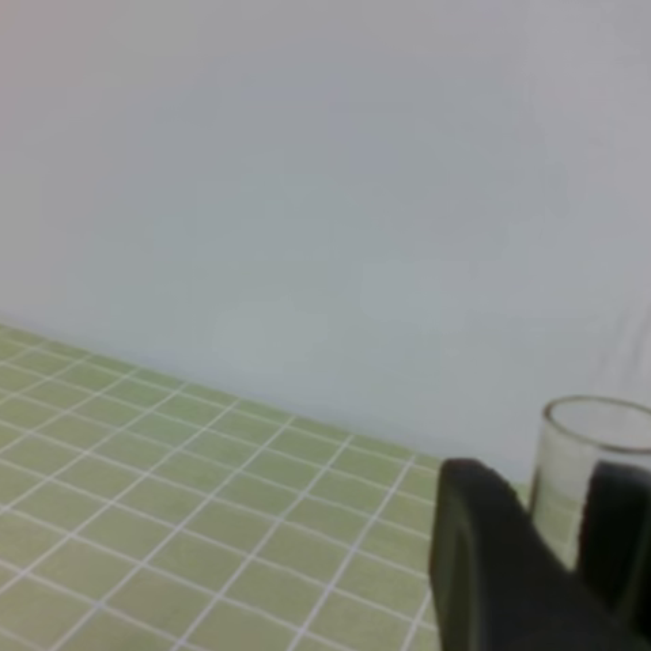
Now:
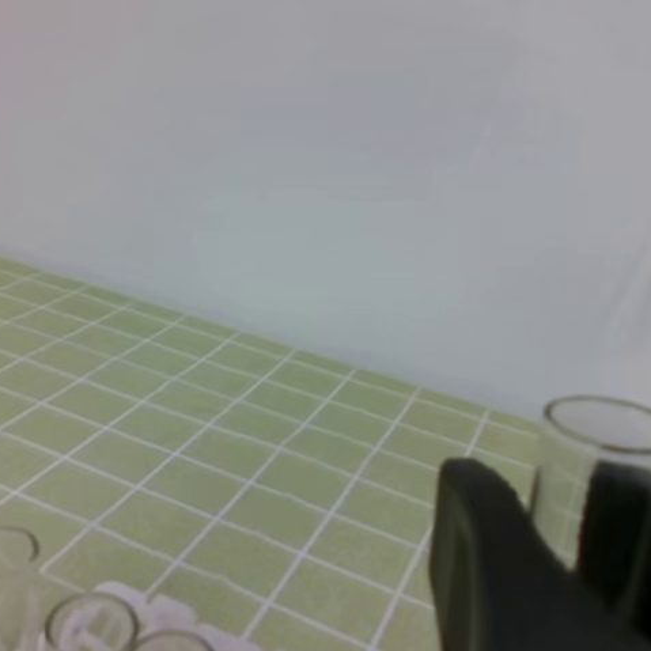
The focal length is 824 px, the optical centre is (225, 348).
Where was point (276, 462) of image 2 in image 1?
[277, 534]
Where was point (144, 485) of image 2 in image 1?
[149, 562]
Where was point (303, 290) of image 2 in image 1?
[301, 358]
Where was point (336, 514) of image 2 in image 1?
[335, 588]
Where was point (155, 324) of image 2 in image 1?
[158, 392]
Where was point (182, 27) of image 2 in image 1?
[181, 114]
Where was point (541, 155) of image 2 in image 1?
[524, 233]
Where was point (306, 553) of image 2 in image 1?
[307, 628]
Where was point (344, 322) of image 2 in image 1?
[341, 389]
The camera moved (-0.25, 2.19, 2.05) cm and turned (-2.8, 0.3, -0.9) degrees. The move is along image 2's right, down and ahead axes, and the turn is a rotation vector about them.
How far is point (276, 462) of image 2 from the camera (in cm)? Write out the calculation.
In image 1: (277, 534)
Lens distortion: small
Without the rotation = (277, 534) rotated by (2.8, -0.3, 0.9) degrees = (270, 493)
Parallax in y = 493 - 462 = 31 px
Pixels from centre = 493 - 348 = 145 px
Depth = (focal length * move down - pixels from centre * move ahead) / parallax = (824 * 2.19 - 145 * 2.05) / 31 = (1804.56 - 297.25) / 31 = 1507.31 / 31 = 48.6 cm
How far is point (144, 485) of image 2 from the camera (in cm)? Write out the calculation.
In image 1: (149, 562)
Lens distortion: small
Without the rotation = (149, 562) rotated by (2.8, -0.3, 0.9) degrees = (143, 518)
Parallax in y = 518 - 485 = 33 px
Pixels from centre = 518 - 348 = 170 px
Depth = (focal length * move down - pixels from centre * move ahead) / parallax = (824 * 2.19 - 170 * 2.05) / 33 = (1804.56 - 348.5) / 33 = 1456.06 / 33 = 44.1 cm
